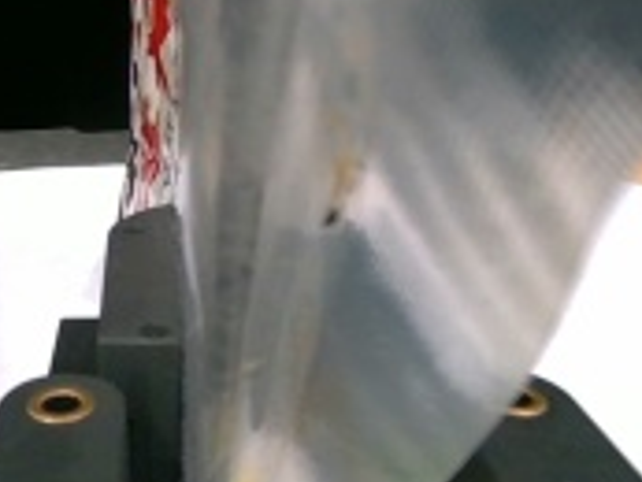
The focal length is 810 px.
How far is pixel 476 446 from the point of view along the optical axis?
0.251 feet

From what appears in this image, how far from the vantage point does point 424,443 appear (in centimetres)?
7.4

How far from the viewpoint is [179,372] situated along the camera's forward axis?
0.080m

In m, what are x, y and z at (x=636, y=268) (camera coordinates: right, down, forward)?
(0.179, 0.015, 0.513)

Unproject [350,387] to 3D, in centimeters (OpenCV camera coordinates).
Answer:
(0.2, 1.2, 7.0)

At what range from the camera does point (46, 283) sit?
0.425 metres

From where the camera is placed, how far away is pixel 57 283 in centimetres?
42.6

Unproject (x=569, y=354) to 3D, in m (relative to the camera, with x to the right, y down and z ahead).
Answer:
(0.126, 0.059, 0.454)

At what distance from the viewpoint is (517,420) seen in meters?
0.075

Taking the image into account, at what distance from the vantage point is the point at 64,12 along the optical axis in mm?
1072

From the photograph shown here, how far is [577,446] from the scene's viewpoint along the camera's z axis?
2.85 inches

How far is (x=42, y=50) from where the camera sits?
3.655ft
